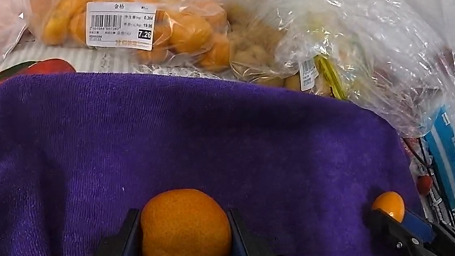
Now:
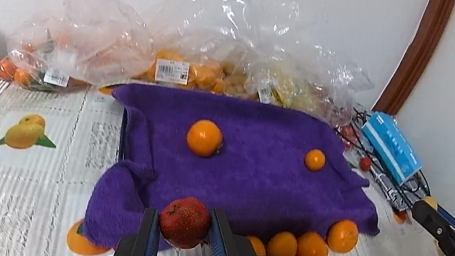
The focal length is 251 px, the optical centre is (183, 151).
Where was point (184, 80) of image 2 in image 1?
[147, 41]
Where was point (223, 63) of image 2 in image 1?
[231, 5]
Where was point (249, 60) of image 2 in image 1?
[291, 3]
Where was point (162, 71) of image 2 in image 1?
[99, 27]
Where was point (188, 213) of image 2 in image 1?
moved
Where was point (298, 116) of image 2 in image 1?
[361, 118]
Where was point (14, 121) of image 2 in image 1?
out of view
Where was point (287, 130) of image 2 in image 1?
[342, 141]
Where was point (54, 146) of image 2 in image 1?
out of view
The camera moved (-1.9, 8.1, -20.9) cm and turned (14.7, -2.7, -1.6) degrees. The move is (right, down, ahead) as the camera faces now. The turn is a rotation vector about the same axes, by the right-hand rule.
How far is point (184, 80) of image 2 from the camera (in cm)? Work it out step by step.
Match in image 1: (147, 41)
Lens distortion: too large to triangulate
Depth by eye ≈ 39.9 cm
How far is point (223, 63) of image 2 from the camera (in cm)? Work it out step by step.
Match in image 1: (231, 5)
Lens distortion: too large to triangulate
Depth by eye ≈ 39.5 cm
